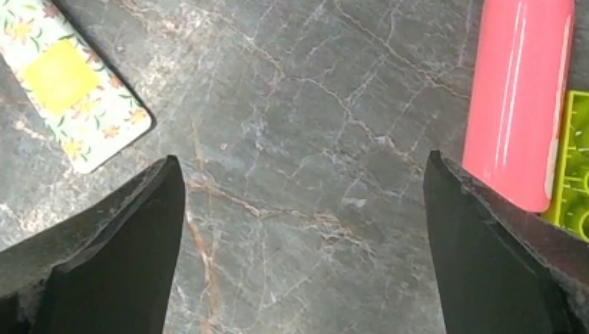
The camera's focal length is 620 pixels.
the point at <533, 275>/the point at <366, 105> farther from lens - the point at <366, 105>
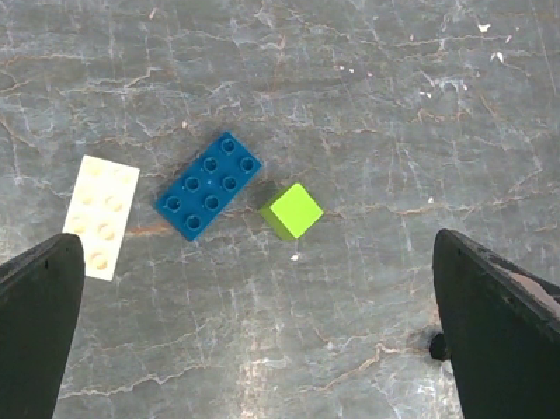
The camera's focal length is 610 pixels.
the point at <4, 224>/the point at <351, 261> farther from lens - the point at <351, 261>
